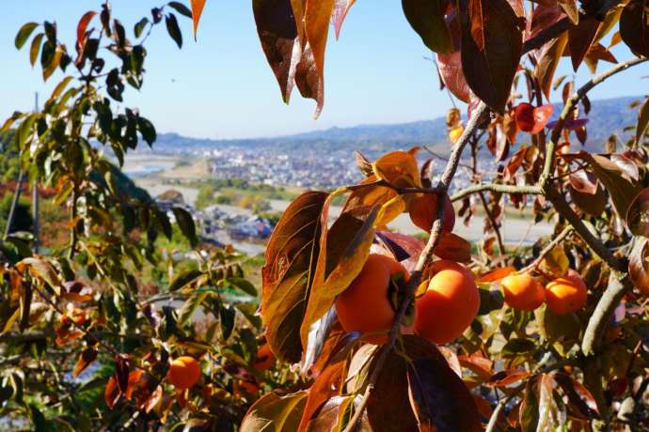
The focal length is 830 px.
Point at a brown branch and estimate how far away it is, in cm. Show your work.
Location: (497, 190)
Opposite edges: (451, 197), (540, 188)
Span in the image = √((540 - 451)² + (197 - 188)²) = 89 px
Actual span ≈ 11.2 cm
Depth = focal length · actual span / span in the image = 830 · 11.2 / 89 = 104.4 cm
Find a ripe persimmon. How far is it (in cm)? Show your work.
Location: (371, 298)
Opposite edges: (358, 331), (385, 255)
Span in the image = √((385 - 358)² + (331 - 255)²) = 81 px
Actual span ≈ 6.8 cm
Depth = focal length · actual span / span in the image = 830 · 6.8 / 81 = 69.7 cm
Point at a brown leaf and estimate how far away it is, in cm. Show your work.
Location: (291, 272)
Opposite edges: (277, 355), (308, 192)
Span in the image = √((308 - 277)² + (355 - 192)²) = 166 px
Actual span ≈ 14.9 cm
Depth = focal length · actual span / span in the image = 830 · 14.9 / 166 = 74.5 cm
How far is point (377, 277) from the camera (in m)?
0.71
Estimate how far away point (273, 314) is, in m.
0.74
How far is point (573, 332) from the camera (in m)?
1.46
